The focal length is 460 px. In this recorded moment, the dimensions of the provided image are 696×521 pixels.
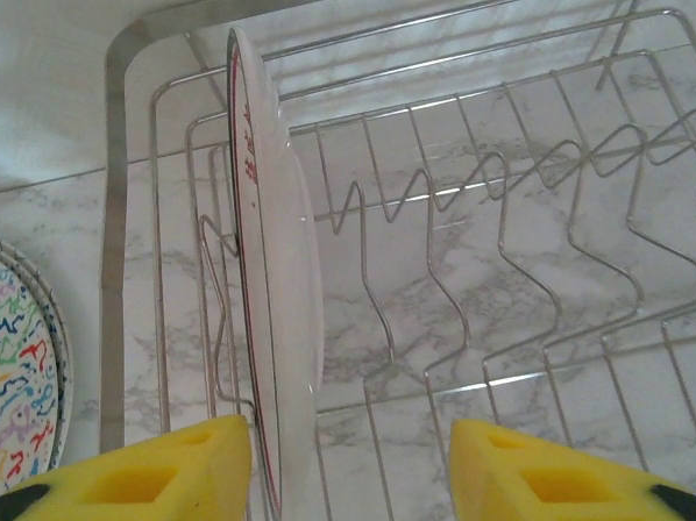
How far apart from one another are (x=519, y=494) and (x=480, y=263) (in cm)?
22.3

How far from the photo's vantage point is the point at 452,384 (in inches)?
10.09

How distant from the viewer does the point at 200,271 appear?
0.951 feet

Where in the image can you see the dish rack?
[126, 214]

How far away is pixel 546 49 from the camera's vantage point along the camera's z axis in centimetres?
28.5

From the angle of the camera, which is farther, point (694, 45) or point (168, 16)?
point (694, 45)

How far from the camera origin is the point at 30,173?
0.320 meters

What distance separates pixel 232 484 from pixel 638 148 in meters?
0.309

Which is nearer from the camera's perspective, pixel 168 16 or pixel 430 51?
pixel 168 16

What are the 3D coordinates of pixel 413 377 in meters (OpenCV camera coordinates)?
(0.037, 0.066, 0.259)

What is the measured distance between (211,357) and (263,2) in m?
0.196

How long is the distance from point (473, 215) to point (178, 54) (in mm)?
190

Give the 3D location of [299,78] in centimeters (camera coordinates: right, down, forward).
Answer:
(-2.9, -10.8, 27.3)

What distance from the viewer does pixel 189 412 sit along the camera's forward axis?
0.881ft

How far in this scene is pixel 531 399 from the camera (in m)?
0.249

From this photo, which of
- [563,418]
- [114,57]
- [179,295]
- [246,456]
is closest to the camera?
[246,456]

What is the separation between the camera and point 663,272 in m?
0.261

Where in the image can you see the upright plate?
[279, 297]

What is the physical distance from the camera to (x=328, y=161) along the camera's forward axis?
304mm
